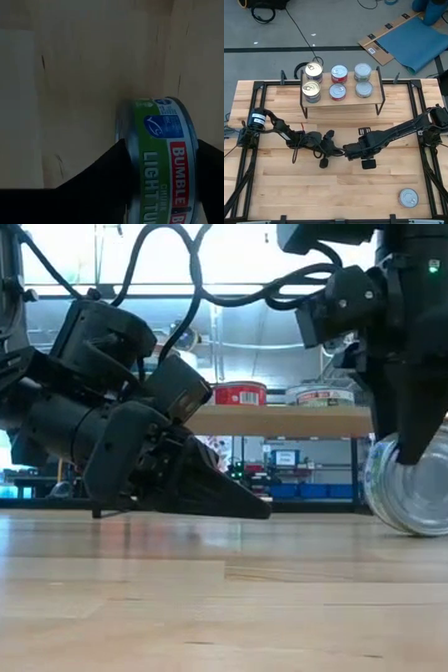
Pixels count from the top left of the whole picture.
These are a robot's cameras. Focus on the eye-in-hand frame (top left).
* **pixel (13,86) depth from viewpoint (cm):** 15
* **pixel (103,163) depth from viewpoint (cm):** 8
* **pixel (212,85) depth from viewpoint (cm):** 16
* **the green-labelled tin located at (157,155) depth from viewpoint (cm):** 9
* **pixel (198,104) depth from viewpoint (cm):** 17
